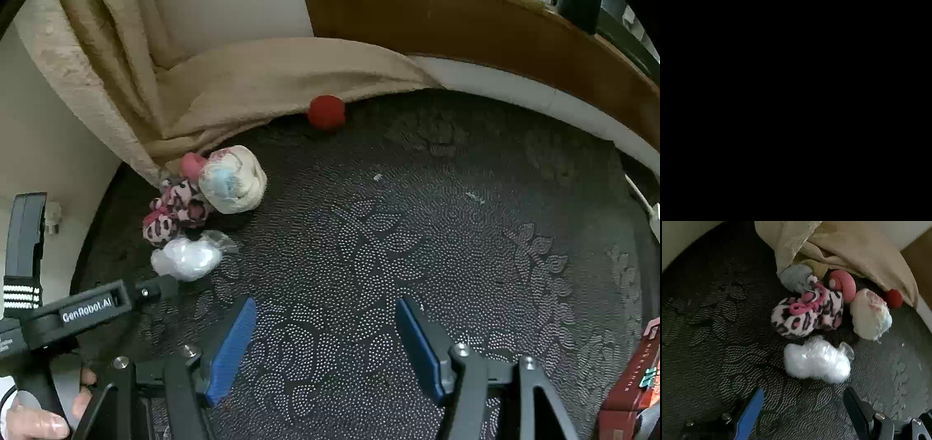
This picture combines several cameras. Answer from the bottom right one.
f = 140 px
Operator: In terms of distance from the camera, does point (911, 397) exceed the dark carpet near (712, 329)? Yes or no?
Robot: yes
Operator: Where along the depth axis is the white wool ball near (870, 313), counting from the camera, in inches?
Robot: about 5.5 inches
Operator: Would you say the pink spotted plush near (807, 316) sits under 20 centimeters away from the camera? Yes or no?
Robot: yes
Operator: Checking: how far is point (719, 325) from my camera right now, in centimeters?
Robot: about 13.9 centimeters
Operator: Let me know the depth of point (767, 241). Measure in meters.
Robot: about 0.146 meters
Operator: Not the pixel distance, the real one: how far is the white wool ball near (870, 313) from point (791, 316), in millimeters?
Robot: about 89 millimeters
